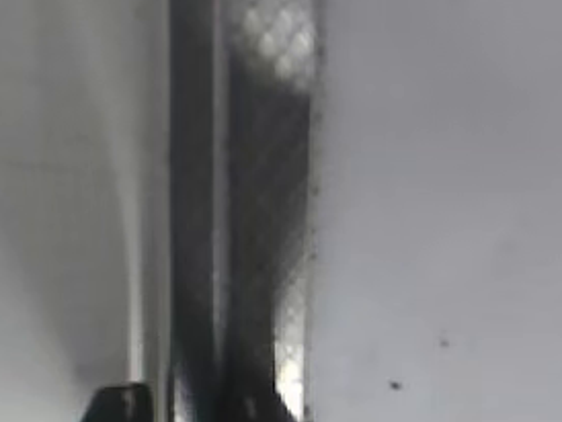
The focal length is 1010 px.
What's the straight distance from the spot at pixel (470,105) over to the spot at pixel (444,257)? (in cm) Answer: 1.7
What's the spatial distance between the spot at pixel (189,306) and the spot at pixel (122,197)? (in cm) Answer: 1.5
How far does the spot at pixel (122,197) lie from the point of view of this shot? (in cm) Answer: 10.9
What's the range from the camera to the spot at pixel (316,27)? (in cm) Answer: 10.4
